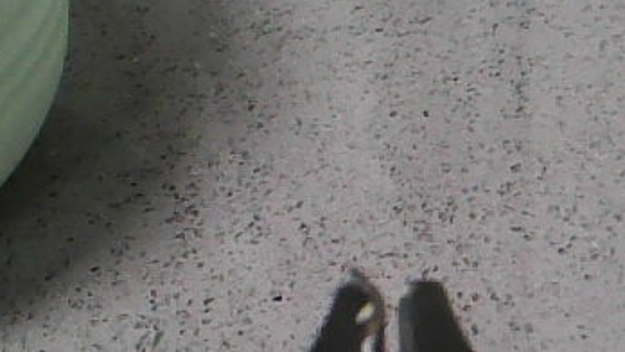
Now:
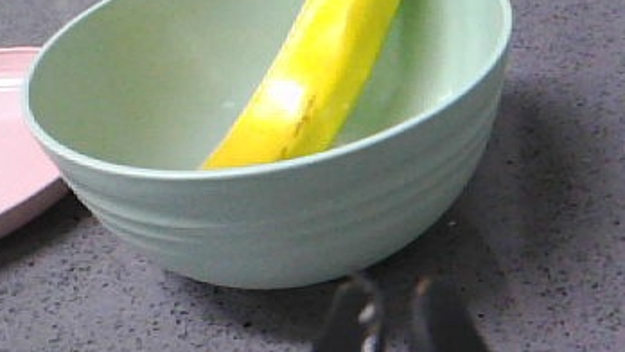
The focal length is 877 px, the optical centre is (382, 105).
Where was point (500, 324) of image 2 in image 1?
[119, 273]
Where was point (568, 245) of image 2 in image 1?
[196, 148]
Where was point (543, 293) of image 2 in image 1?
[169, 218]
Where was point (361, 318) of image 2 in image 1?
on the gripper
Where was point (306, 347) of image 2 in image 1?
out of view
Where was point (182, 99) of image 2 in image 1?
out of view
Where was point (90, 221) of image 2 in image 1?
out of view
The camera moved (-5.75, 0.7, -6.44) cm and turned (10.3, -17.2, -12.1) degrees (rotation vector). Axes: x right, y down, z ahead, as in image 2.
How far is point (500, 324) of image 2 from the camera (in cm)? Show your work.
Same point in image 1: (119, 273)
Lens distortion: small
With the camera's turn undone = (119, 273) rotated by (-10.3, 17.2, 12.1) degrees = (337, 399)
Shift in x = 337 − 500 = -163 px
Pixels from centre = 337 − 382 = -45 px
Depth = (focal length × move right − pixels from centre × move ahead) ÷ shift = (877 × (-5.75) − (-45) × (-6.44)) ÷ (-163) = (-5042.75 − 289.8) ÷ (-163) = -5332.55 ÷ (-163) = 32.7 cm
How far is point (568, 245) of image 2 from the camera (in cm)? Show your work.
Same point in image 1: (196, 148)
Lens distortion: small
With the camera's turn undone = (196, 148) rotated by (-10.3, 17.2, 12.1) degrees = (438, 294)
Shift in x = 438 − 568 = -130 px
Pixels from centre = 438 − 382 = 56 px
Depth = (focal length × move right − pixels from centre × move ahead) ÷ shift = (877 × (-5.75) − 56 × (-6.44)) ÷ (-130) = (-5042.75 − (-360.64)) ÷ (-130) = -4682.11 ÷ (-130) = 36.0 cm
